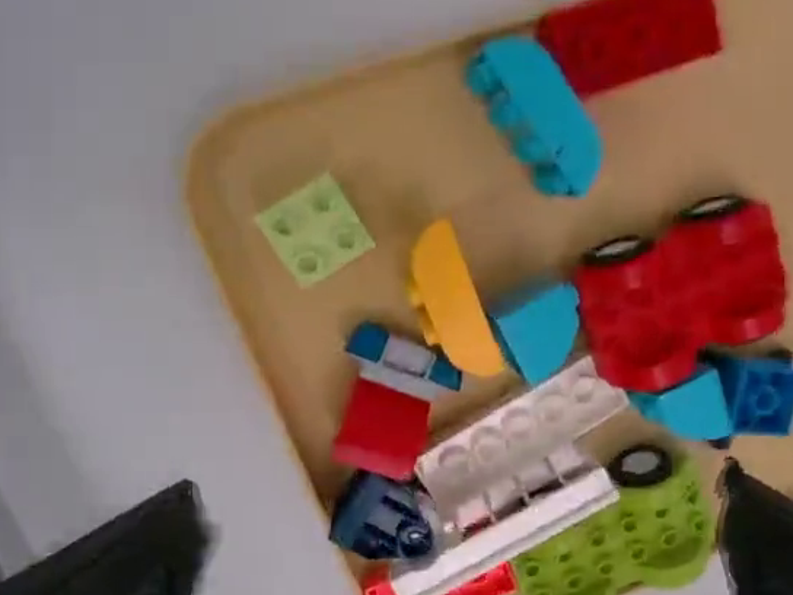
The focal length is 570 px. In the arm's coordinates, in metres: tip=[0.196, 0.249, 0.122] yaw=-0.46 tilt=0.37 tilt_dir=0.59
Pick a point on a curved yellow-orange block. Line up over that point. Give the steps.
Curved yellow-orange block: pixel (452, 298)
Spot straight below the gripper: (398, 338)
Error right in the image ~ 0.018 m
Error up in the image ~ 0.019 m
Image right, in the arm's axes = (cos(yaw), sin(yaw)) = (cos(-0.46), sin(-0.46)) = (0.896, -0.444)
Image up, in the arm's axes = (-sin(yaw), cos(yaw)) = (0.444, 0.896)
Move = error right * image right + error up * image up = 0.018 * (0.896, -0.444) + 0.019 * (0.444, 0.896) = (0.025, 0.009) m
New position = tip + move = (0.196, 0.249) + (0.025, 0.009) = (0.221, 0.258) m
Length of the move = sqrt(0.025**2 + 0.009**2) = 0.027 m
Lined up already (within 0.02 m)? 0.027 >= 0.02, so no
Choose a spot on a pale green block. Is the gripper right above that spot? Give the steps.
Pale green block: pixel (315, 231)
Spot straight below the gripper: (398, 338)
Error right in the image ~ -0.031 m
Error up in the image ~ 0.044 m
Image right, in the arm's axes = (cos(yaw), sin(yaw)) = (cos(-0.46), sin(-0.46)) = (0.896, -0.444)
Image up, in the arm's axes = (-sin(yaw), cos(yaw)) = (0.444, 0.896)
Move = error right * image right + error up * image up = -0.031 * (0.896, -0.444) + 0.044 * (0.444, 0.896) = (-0.008, 0.053) m
New position = tip + move = (0.196, 0.249) + (-0.008, 0.053) = (0.188, 0.302) m
Length of the move = sqrt((-0.008)**2 + 0.053**2) = 0.054 m
Lined up (within 0.02 m)? 0.054 >= 0.02, so no
